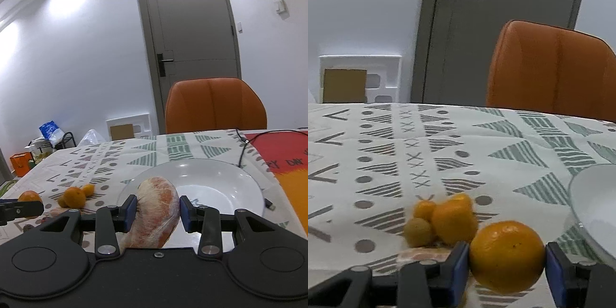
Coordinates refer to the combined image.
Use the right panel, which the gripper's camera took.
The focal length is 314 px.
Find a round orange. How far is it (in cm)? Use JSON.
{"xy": [507, 257], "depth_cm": 13.5}
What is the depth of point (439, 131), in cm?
44.2
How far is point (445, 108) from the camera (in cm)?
52.4
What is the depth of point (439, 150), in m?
0.40
